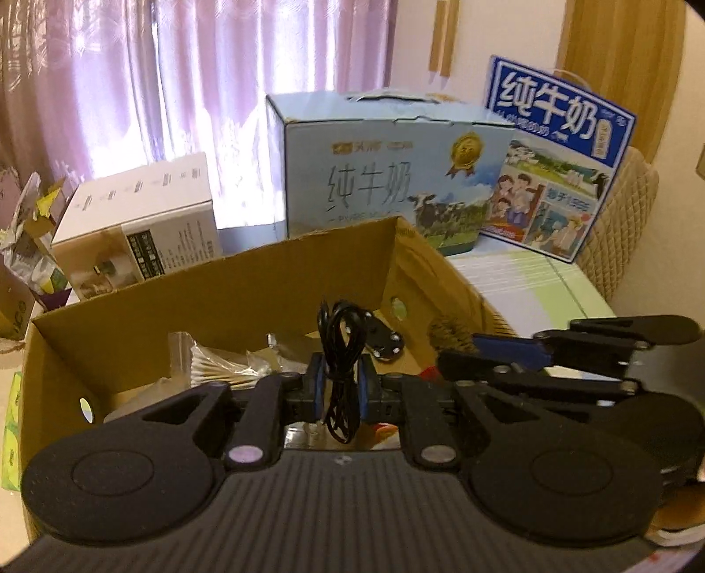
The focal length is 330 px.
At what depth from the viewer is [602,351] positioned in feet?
0.399

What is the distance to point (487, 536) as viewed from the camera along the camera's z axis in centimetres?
3.7

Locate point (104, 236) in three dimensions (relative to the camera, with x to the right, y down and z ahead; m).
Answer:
(-0.223, -0.041, 0.246)

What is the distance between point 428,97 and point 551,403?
371 millimetres

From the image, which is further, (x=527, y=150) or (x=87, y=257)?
(x=527, y=150)

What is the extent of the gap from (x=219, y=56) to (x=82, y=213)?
0.965 meters

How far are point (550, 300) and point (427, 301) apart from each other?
0.830 feet

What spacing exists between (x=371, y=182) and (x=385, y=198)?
2.9 centimetres

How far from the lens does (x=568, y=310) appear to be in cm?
38.7

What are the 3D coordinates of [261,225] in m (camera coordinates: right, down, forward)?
(-0.120, -0.081, 0.468)

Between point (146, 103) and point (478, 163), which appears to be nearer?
point (478, 163)

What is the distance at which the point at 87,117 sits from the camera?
0.851 metres

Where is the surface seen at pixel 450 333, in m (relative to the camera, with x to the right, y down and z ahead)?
(0.062, 0.031, 0.182)

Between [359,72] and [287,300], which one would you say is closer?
[287,300]

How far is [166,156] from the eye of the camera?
1052 mm

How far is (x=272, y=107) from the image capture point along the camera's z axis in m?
0.284

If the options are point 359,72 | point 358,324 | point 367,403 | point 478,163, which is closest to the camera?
point 367,403

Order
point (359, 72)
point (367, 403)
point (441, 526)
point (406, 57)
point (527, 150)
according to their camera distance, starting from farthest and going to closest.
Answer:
point (359, 72)
point (406, 57)
point (527, 150)
point (367, 403)
point (441, 526)

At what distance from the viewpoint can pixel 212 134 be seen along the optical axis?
1075mm

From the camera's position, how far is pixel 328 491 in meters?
0.050

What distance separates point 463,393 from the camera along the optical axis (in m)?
0.086

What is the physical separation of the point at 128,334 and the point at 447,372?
0.778 feet

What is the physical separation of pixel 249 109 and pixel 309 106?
0.967 m
